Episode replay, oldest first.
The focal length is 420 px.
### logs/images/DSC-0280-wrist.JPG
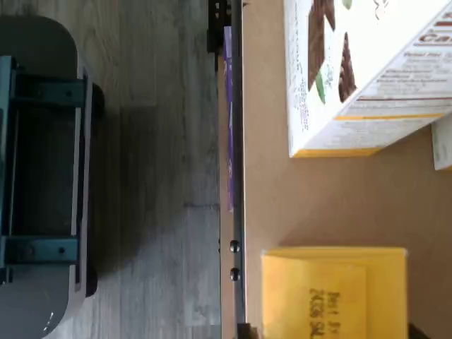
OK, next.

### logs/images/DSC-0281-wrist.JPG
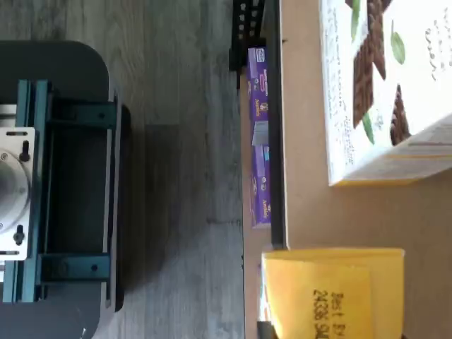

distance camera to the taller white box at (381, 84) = 18.3 centimetres
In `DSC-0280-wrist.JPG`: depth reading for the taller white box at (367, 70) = 13.7 centimetres
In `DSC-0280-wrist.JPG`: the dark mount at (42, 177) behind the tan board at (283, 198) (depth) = 38.9 centimetres
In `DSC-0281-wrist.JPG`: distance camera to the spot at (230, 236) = 100.1 centimetres
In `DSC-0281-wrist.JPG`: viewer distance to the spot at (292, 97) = 29.9 centimetres
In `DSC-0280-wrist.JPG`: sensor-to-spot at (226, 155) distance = 93.3 centimetres
